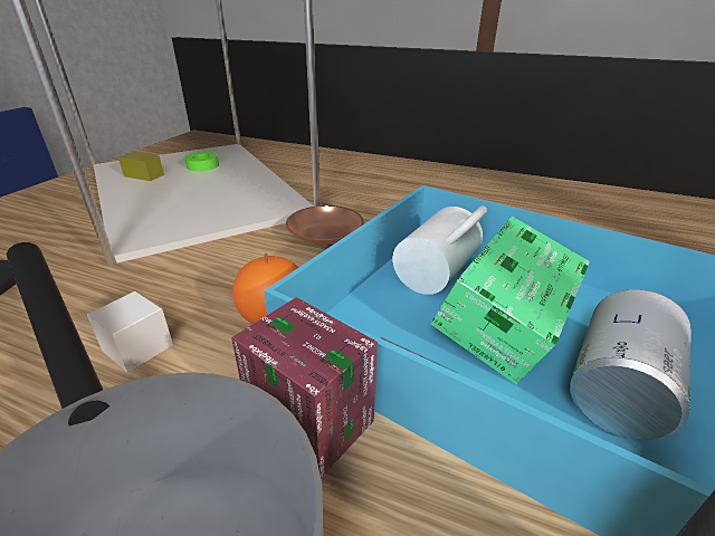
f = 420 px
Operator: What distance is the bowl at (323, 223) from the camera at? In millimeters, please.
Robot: 627 mm.
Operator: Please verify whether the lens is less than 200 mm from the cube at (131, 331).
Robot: No.
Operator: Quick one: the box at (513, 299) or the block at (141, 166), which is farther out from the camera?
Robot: The block.
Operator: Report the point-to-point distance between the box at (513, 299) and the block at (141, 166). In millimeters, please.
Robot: 672 mm.
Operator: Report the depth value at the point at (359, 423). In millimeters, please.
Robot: 316 mm.
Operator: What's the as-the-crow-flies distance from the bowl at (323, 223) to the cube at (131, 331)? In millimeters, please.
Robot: 321 mm.
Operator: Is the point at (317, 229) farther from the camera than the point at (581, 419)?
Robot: Yes.
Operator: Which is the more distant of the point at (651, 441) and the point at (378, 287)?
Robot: The point at (378, 287).
